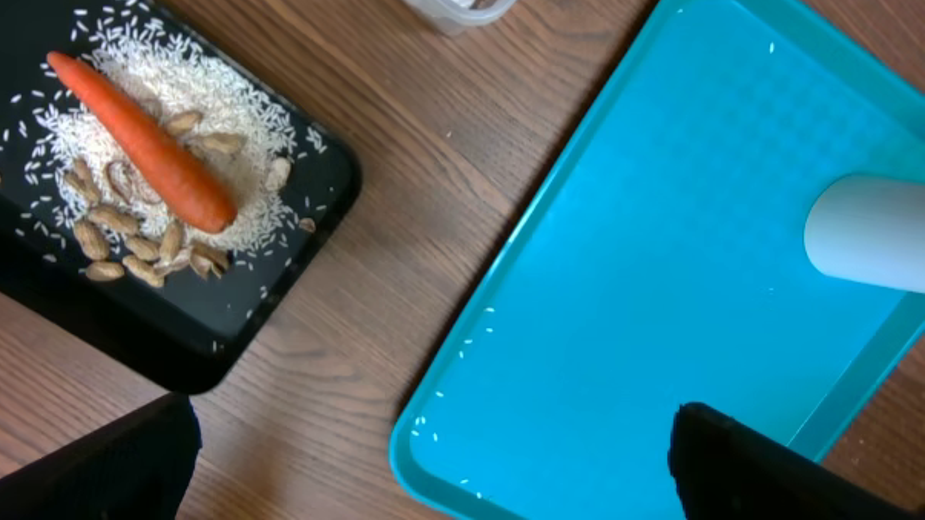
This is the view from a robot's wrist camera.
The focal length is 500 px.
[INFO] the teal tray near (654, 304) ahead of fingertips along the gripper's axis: 22.8 centimeters.
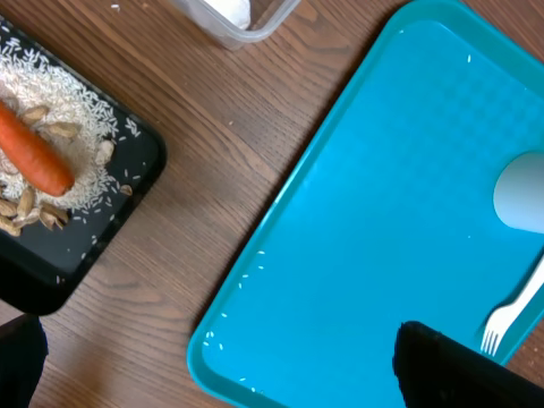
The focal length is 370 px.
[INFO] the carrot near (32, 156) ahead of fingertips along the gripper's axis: 19.4 centimeters.
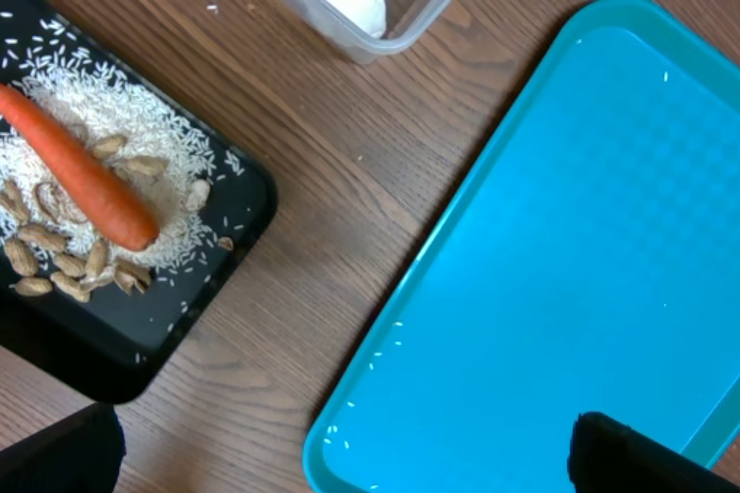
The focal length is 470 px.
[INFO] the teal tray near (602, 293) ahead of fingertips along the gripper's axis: 23.6 centimeters.
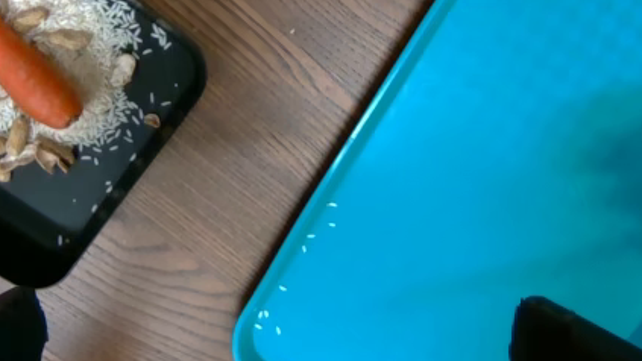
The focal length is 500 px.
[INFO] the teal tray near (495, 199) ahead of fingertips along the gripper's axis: 22.9 centimeters.
